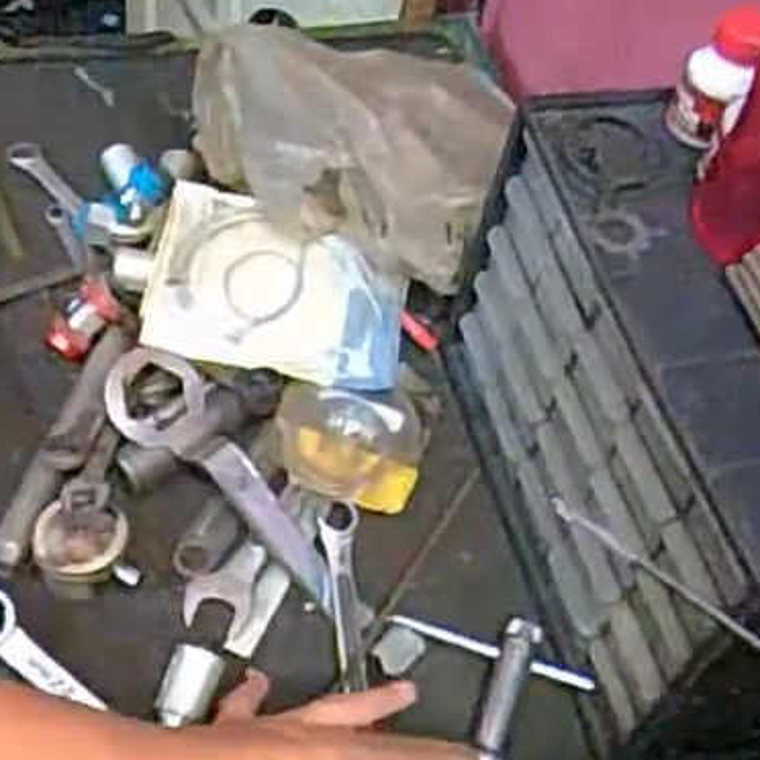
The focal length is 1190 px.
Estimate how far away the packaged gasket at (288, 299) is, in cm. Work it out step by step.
Edge pixels: (154, 260), (400, 327)
Real size across the view ≈ 16.6 cm
Size in the image = √((400 - 154)² + (327 - 260)²) = 255 px
Depth = focal length × real size / size in the image = 1190 × 16.6 / 255 = 77.5 cm
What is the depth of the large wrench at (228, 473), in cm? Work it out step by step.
Edge pixels: (110, 371), (330, 590)
Real size across the view ≈ 18.4 cm
Size in the image = √((330 - 110)² + (590 - 371)²) = 310 px
Depth = focal length × real size / size in the image = 1190 × 18.4 / 310 = 70.6 cm
